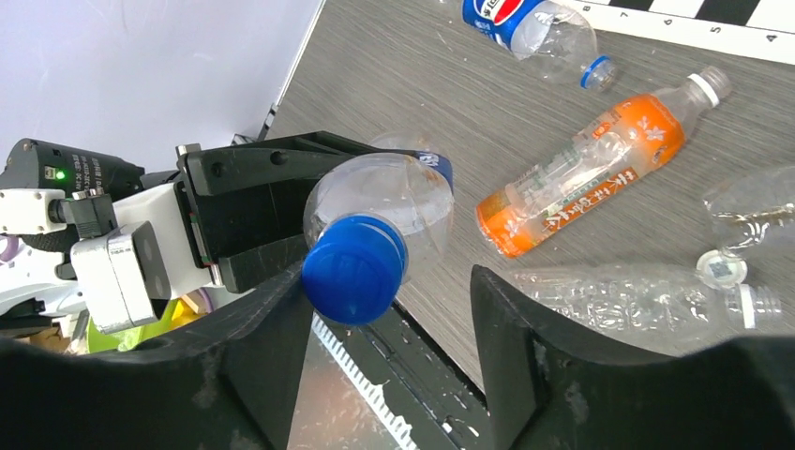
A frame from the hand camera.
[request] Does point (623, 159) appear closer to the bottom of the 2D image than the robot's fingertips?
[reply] no
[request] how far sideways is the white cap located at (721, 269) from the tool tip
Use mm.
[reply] right 250 mm
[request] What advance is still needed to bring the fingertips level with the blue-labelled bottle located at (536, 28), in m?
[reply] 0.290 m
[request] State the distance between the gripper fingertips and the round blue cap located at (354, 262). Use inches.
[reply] 1.3 in
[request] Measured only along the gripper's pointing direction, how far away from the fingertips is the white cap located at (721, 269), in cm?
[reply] 8.9 cm
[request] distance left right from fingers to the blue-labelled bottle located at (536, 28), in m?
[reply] right 0.127 m
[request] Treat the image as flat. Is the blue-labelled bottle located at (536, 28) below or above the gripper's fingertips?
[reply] above
